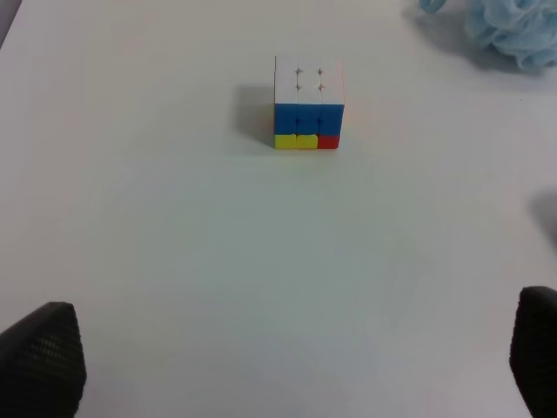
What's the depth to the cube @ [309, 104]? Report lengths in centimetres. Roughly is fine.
41 centimetres.
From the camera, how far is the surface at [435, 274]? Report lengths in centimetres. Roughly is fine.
40 centimetres.
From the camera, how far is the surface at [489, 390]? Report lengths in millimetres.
352 millimetres.
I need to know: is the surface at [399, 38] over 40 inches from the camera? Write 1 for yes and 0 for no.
0
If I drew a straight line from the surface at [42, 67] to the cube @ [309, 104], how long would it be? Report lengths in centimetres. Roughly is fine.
27 centimetres.
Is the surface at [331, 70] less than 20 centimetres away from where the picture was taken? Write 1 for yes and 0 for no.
0
